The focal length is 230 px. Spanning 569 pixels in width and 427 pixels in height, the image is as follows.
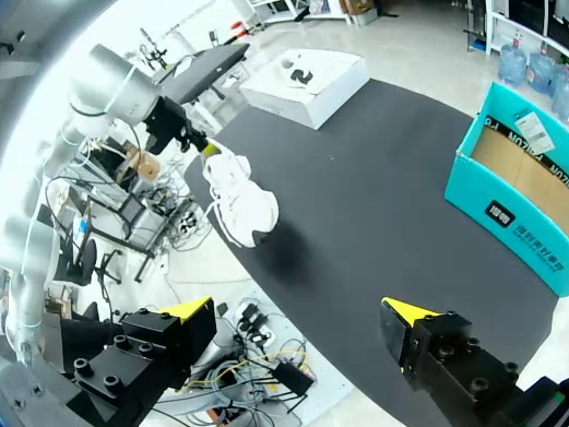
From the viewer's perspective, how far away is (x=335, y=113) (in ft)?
2.113

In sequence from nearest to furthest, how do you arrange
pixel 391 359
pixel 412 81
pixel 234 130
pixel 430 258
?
pixel 391 359
pixel 430 258
pixel 234 130
pixel 412 81

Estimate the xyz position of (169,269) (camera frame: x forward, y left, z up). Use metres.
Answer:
(1.794, 1.002, -0.473)

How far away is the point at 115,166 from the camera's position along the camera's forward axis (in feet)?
11.633

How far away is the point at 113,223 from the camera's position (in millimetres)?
1923

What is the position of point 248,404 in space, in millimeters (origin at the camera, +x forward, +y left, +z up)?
(797, 186, -888)

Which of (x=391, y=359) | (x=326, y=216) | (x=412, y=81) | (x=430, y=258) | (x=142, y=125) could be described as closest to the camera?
(x=391, y=359)

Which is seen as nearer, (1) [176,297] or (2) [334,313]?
(2) [334,313]

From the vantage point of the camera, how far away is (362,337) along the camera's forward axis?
378mm

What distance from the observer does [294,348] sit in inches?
40.08

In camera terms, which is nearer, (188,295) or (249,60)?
(188,295)

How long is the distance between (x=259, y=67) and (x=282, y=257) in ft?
10.569

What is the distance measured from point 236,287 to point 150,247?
3.565 feet

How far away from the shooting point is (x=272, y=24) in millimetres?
3852

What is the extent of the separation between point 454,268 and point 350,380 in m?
0.301

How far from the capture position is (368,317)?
39.0 centimetres

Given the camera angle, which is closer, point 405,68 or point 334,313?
point 334,313

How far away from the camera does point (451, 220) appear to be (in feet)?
1.272

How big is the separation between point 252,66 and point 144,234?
2.752m

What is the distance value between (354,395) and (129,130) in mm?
4081

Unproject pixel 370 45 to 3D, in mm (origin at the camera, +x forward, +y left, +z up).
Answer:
(2068, -981, 2016)

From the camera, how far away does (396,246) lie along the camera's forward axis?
0.422 metres

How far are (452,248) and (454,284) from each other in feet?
0.240
